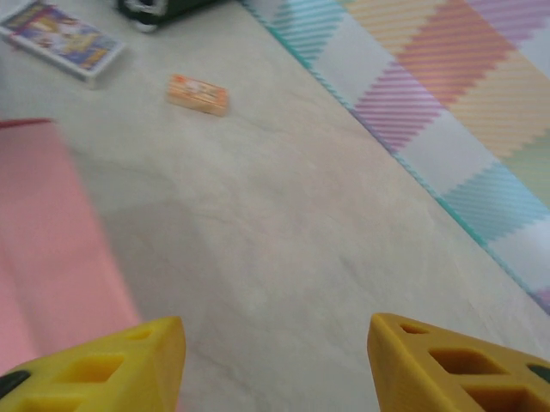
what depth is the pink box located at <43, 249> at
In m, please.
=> 0.144 metres.
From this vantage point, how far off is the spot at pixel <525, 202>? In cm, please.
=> 39.7 centimetres.
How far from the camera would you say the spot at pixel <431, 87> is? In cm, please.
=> 39.7 centimetres.
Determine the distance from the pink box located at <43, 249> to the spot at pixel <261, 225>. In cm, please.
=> 19.8 centimetres.
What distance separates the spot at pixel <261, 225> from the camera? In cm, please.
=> 32.1 centimetres.
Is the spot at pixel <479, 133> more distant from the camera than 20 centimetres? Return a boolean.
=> True
